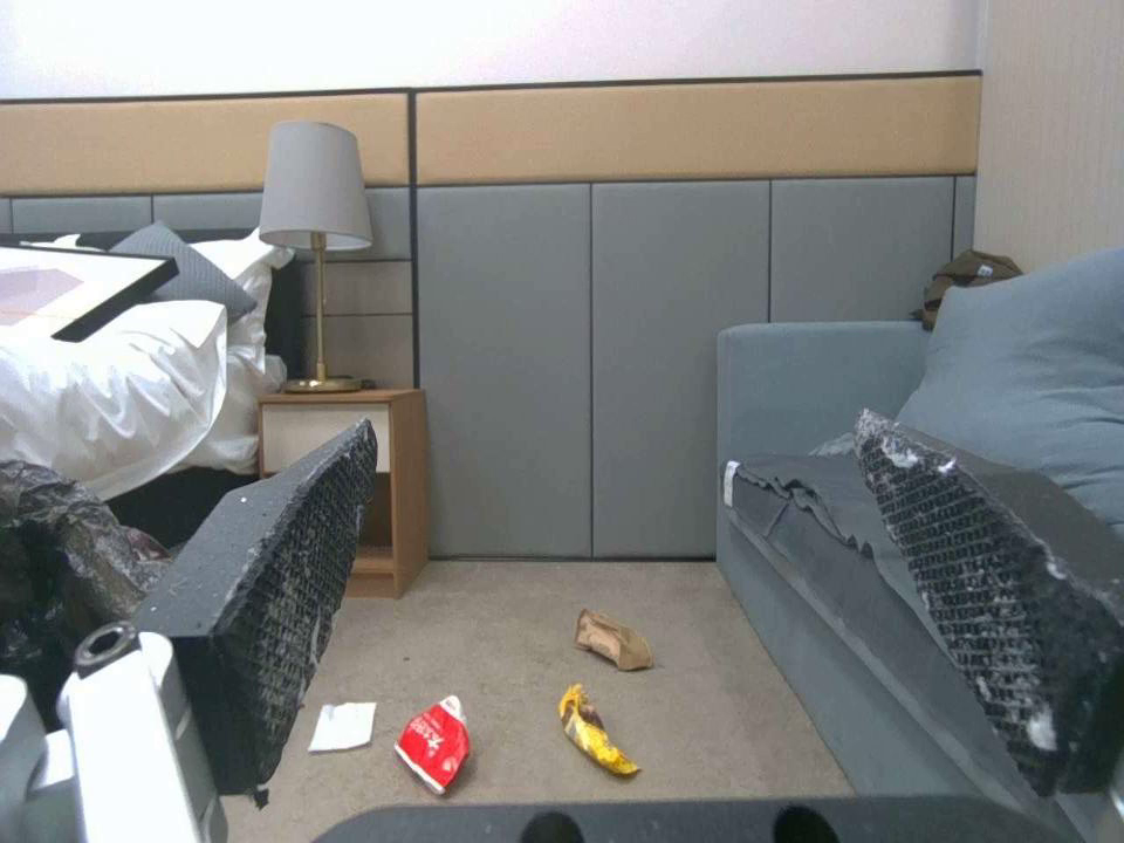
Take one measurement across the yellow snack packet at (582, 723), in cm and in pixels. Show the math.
Real size ≈ 14.7 cm
Edge pixels: (563, 695), (618, 774)
Size in pixels = √((618 − 563)² + (774 − 695)²) = 96 px
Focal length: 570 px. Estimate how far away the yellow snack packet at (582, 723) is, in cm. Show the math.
Depth = focal length × real size ÷ size in pixels = 570 × 14.7 ÷ 96 = 87.3 cm
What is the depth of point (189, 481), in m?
1.248
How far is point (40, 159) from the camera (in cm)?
170.3
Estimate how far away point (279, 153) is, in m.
1.439
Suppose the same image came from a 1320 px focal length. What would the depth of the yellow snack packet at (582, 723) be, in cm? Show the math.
Depth = focal length × real size ÷ size in pixels = 1320 × 14.7 ÷ 96 = 202.1 cm
